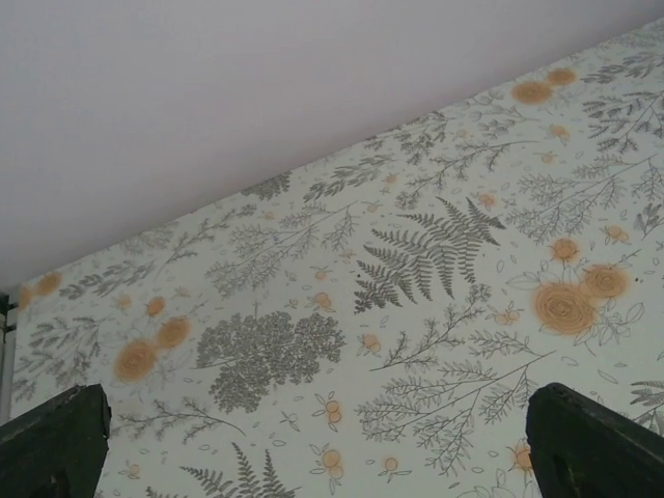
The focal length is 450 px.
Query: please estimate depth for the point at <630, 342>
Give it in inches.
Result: 13.3 inches
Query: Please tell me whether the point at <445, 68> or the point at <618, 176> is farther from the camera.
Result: The point at <445, 68>
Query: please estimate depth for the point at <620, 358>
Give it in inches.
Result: 13.1 inches
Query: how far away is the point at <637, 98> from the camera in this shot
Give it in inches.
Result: 18.7 inches
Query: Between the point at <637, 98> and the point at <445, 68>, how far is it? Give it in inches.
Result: 7.7 inches
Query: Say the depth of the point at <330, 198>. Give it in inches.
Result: 18.4 inches
